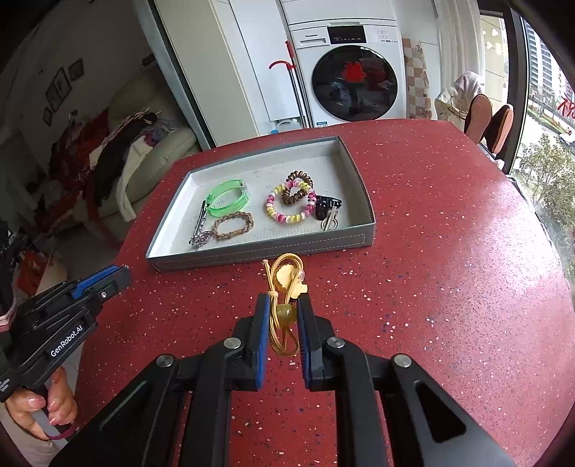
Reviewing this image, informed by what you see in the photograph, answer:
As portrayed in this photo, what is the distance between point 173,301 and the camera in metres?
0.25

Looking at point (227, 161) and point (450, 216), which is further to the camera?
point (227, 161)

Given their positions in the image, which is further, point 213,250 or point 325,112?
point 325,112

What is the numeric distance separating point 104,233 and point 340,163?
4.616 feet

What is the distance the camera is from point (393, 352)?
0.16 metres

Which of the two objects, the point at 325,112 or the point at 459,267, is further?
the point at 325,112

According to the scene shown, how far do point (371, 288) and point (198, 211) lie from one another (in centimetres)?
28.8

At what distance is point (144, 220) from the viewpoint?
15.79 inches

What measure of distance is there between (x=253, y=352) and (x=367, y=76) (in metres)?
1.34

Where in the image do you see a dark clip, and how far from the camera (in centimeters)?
(325,208), 25.9 centimeters

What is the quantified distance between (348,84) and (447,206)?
110.9 centimetres

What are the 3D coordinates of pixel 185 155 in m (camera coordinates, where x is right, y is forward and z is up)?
(-0.496, 1.006, 0.470)

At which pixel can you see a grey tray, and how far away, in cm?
[259, 251], 23.8 cm

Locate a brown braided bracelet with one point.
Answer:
(233,225)

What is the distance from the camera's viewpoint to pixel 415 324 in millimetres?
165

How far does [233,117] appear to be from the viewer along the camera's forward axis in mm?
960

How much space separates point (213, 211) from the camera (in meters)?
0.31

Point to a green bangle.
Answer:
(228, 199)

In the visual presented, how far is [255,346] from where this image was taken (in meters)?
0.07

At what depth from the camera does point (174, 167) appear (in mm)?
535

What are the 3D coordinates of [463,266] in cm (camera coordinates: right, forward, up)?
(19.9, 18.0, -2.3)
